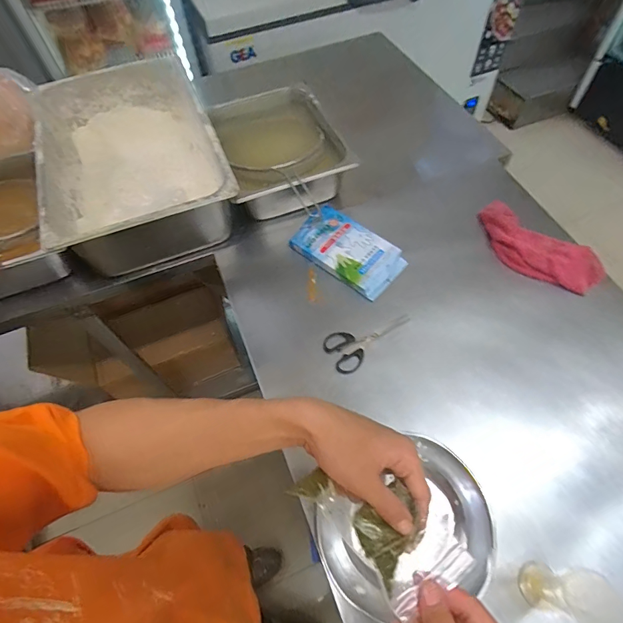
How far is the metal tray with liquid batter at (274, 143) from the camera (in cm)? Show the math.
Edge pixels: (234, 200), (357, 163)
Real size ≈ 29.0 cm
Size in pixels = √((357 - 234)² + (200 - 163)²) = 128 px
Focal length ≈ 390 px
Depth = focal length × real size / size in pixels = 390 × 29.0 / 128 = 88.4 cm
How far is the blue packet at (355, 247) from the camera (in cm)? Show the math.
Edge pixels: (304, 221), (393, 281)
Real size ≈ 20.6 cm
Size in pixels = √((393 - 304)² + (281 - 221)²) = 107 px
Depth = focal length × real size / size in pixels = 390 × 20.6 / 107 = 75.1 cm
